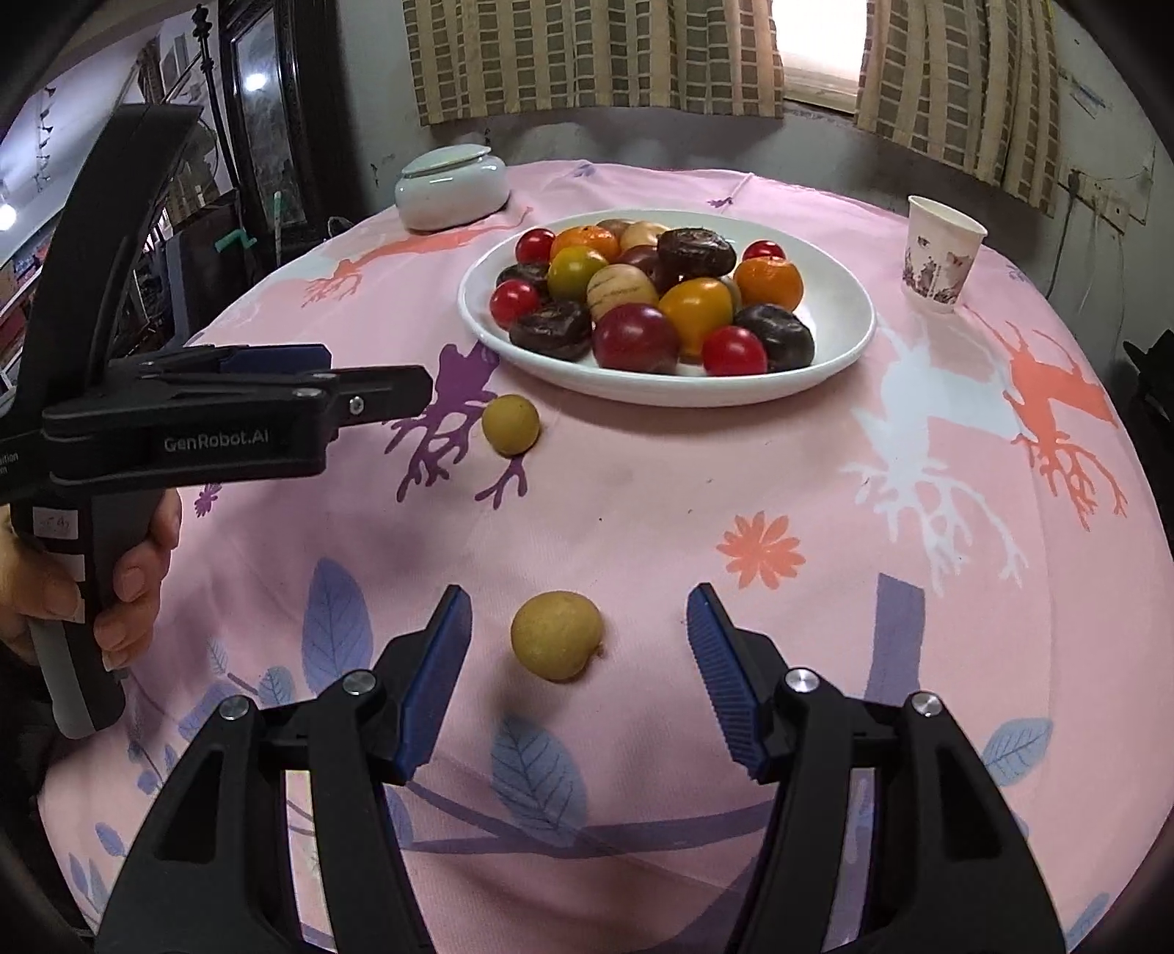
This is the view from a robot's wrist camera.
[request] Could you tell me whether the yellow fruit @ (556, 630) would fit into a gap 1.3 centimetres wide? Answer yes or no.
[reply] no
